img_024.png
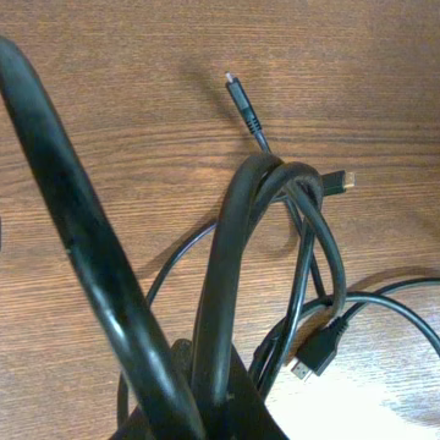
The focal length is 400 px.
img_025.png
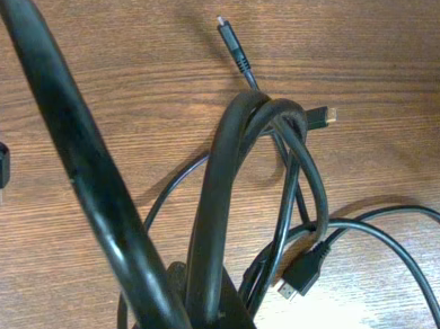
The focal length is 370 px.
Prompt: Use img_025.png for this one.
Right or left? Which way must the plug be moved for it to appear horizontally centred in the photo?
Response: Left.

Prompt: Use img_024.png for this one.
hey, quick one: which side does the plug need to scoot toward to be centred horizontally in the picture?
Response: Left.

